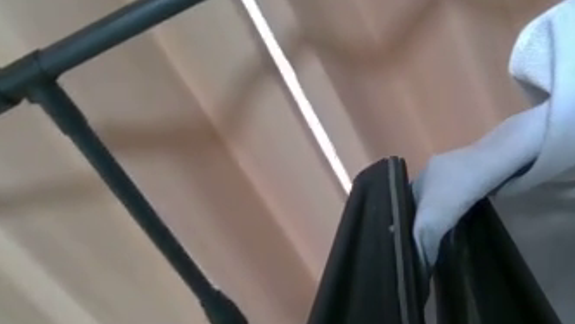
Input: How far is point 461,35 from me, looking through this camera, in centimeters? Format: JSON
Output: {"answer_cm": 62.9}
Input: Depth-wise, which is further back, point 501,0 or point 226,212? Format: JSON
Output: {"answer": "point 226,212"}
Input: How far does point 47,250 lie from the point of view of this shot, in centimeters? Format: JSON
Output: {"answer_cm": 76.0}
